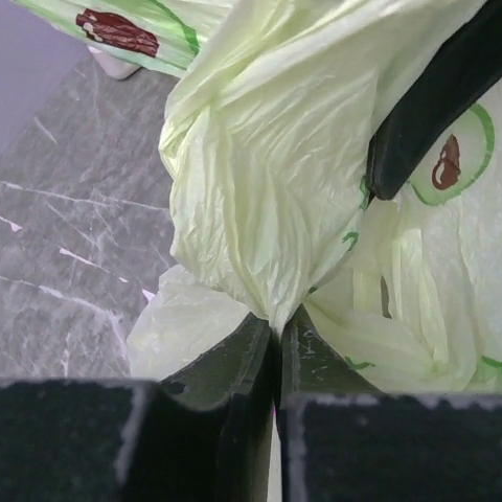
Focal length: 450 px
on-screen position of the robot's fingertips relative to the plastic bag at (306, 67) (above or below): below
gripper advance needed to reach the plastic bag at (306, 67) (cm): 3
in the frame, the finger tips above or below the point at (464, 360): above
